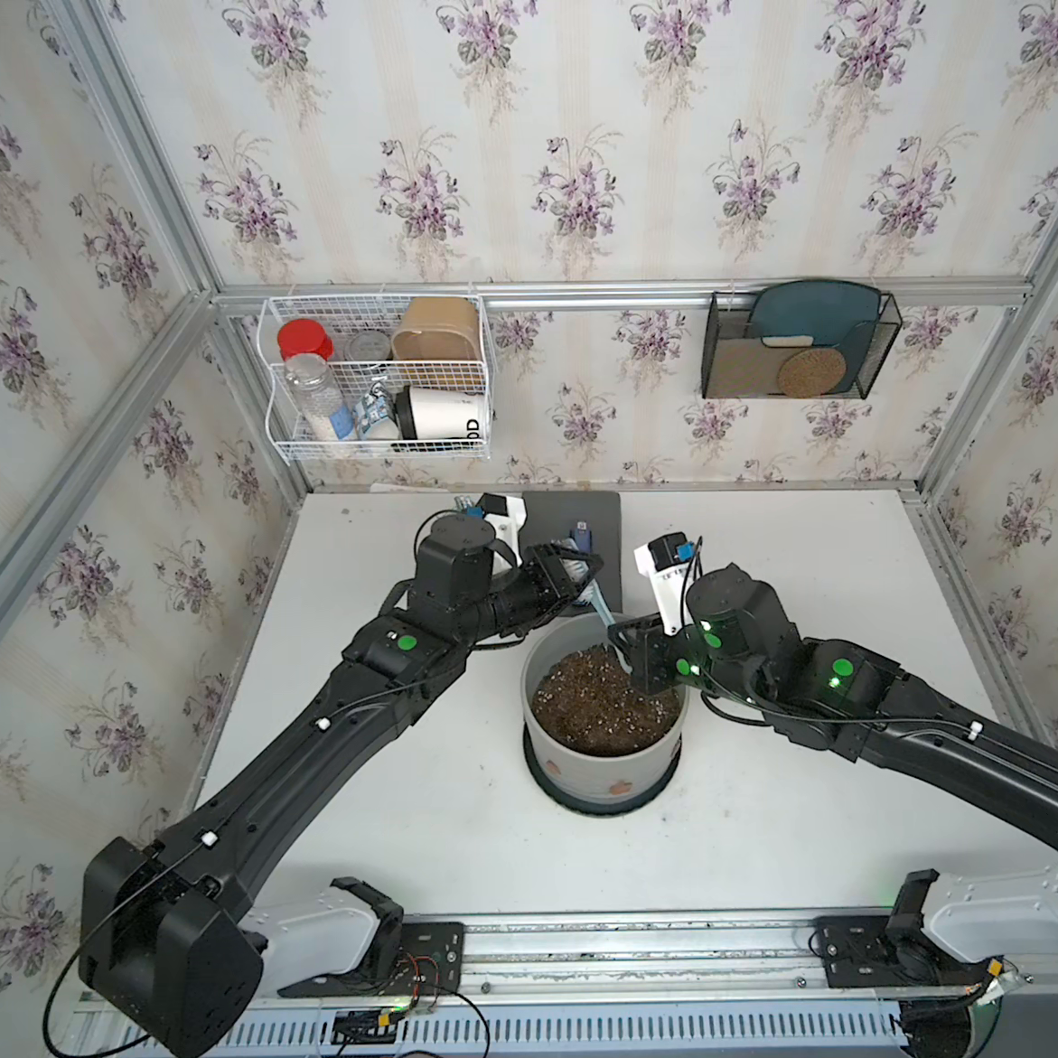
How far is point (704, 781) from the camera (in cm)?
88.3
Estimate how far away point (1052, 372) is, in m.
0.972
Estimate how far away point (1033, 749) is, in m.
0.455
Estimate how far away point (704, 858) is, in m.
0.827
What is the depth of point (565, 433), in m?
1.188
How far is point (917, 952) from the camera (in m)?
0.646
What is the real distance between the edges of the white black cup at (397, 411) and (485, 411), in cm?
12.3
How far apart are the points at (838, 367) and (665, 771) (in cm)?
63.3
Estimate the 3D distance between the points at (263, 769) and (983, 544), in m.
1.135
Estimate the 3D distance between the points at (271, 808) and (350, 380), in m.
0.674
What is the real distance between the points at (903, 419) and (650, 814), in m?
0.810
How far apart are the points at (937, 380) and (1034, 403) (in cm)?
14.6
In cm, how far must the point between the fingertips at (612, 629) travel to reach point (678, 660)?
12.2
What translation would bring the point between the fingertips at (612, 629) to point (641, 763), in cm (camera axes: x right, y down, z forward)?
3.2, 14.9, 1.4
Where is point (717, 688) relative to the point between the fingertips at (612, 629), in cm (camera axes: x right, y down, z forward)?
8.9, 3.6, -13.4
